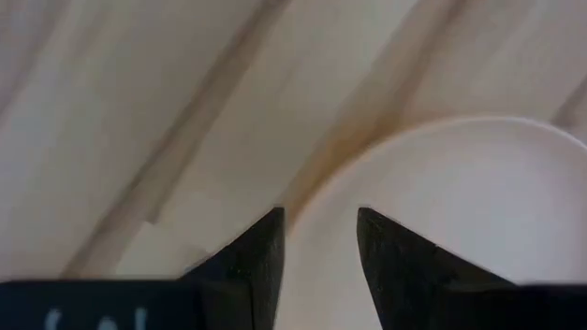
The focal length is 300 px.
Does point 268,26 lie beyond 19 centimeters of the camera?

no

Does point 174,131 lie beyond 30 centimeters of the camera?

no

Does point 59,251 lie beyond 30 centimeters of the camera?

no

Does point 390,150 lie beyond 30 centimeters of the camera?

no

Does point 495,58 lie beyond 20 centimeters of the camera?

no

Does point 2,127 lie beyond 7 centimeters of the camera?

yes

